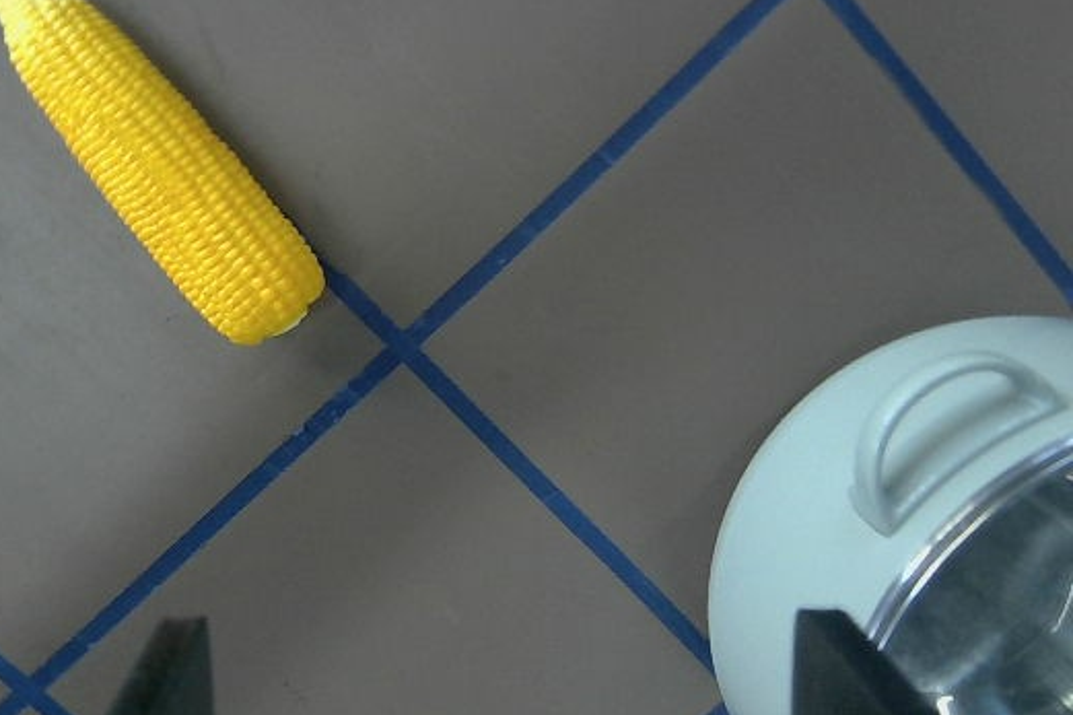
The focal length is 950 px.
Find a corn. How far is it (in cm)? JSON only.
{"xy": [174, 182], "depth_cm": 35.9}
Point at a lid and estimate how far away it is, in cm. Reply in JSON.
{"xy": [993, 569], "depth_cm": 40.9}
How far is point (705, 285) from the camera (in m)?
0.424
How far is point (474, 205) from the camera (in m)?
0.412
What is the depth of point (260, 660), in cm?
44.5
